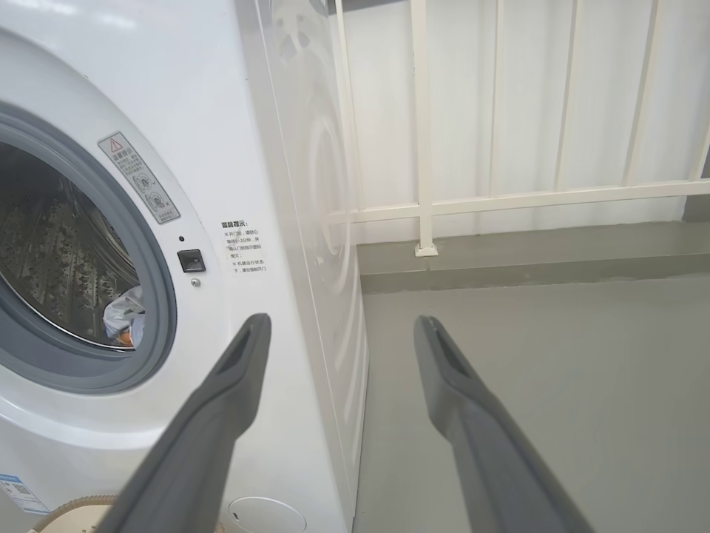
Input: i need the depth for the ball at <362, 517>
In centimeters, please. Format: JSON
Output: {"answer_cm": null}
Input: How far is it from point <399, 306> over to the white railing at <535, 199>? In centimeters, please. Format: JSON
Output: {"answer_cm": 45.5}
Input: Please report the distance between the lens and point <315, 246>. In centimeters, please. Format: JSON
Output: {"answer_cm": 36.0}
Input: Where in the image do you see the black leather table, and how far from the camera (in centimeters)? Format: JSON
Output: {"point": null, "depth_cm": null}
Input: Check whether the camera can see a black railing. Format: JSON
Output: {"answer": false}
